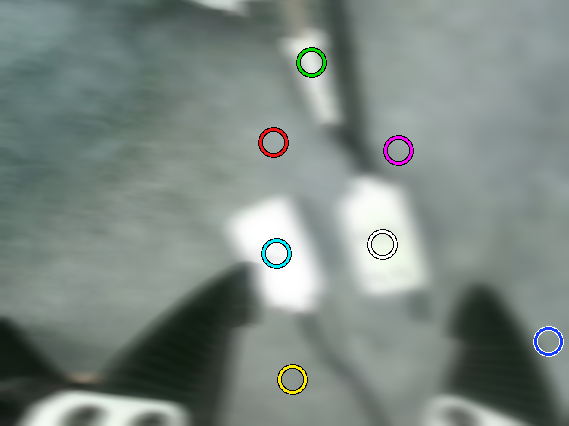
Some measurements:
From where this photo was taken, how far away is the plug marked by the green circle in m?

0.161 metres

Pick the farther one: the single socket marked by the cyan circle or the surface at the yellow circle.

the surface at the yellow circle

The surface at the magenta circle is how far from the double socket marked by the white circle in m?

0.045 metres

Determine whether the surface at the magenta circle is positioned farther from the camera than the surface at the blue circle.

no

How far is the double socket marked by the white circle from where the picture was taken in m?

0.184 metres

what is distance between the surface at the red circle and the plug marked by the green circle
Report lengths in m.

0.041 metres

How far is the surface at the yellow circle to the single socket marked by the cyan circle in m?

0.102 metres

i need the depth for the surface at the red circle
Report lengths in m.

0.187 metres

